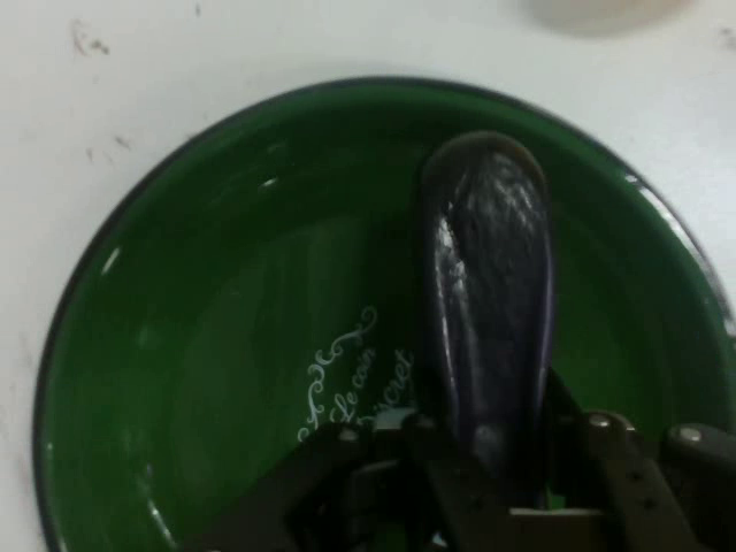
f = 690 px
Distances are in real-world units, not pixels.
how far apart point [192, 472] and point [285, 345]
2.1 inches

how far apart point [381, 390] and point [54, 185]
5.7 inches

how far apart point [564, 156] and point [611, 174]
0.6 inches

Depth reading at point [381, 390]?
9.6 inches

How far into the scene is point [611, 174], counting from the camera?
8.7 inches

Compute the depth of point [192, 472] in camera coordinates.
9.7 inches

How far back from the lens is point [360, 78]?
9.3 inches

